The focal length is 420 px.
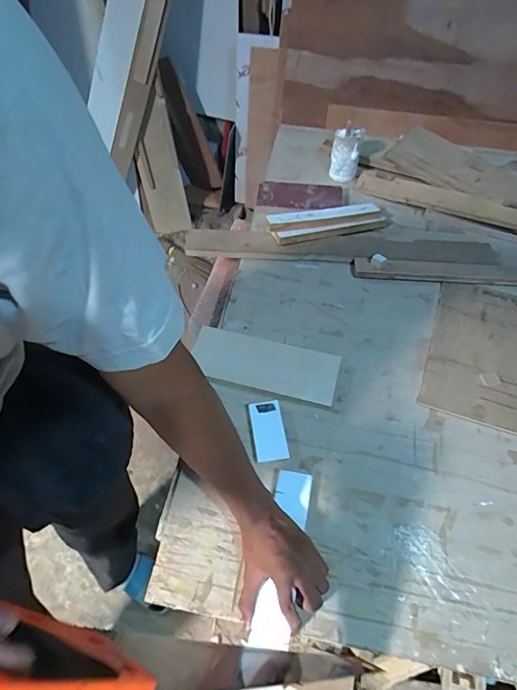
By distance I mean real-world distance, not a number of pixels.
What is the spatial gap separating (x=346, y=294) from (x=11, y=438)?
1.934 ft

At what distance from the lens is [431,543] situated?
0.573 meters

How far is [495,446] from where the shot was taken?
25.50 inches

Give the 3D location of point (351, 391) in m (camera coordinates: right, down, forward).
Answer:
(0.152, 0.076, 0.689)

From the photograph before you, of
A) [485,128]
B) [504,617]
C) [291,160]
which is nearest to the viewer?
[504,617]

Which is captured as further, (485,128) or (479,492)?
(485,128)

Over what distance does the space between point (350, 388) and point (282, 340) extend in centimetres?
14.6

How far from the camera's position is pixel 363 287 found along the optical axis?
811mm

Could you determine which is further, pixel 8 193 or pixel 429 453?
pixel 429 453

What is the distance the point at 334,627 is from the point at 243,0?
1620 millimetres

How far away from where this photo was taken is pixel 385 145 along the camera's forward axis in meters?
0.992

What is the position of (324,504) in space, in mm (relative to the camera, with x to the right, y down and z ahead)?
(94, 226, 598)

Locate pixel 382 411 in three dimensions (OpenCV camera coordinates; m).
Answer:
(0.198, 0.107, 0.674)

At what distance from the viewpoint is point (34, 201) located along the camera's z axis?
188 millimetres

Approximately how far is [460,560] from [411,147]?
0.814 m

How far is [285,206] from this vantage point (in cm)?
90.0

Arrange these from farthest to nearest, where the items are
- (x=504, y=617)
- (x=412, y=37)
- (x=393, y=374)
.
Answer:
(x=412, y=37) → (x=393, y=374) → (x=504, y=617)

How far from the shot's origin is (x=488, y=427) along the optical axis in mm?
661

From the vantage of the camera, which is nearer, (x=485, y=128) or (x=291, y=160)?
(x=291, y=160)

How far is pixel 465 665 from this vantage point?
1.633 ft

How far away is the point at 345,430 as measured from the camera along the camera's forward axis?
0.658m

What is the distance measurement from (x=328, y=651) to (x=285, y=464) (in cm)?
69.2

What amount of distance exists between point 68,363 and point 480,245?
2.638 ft
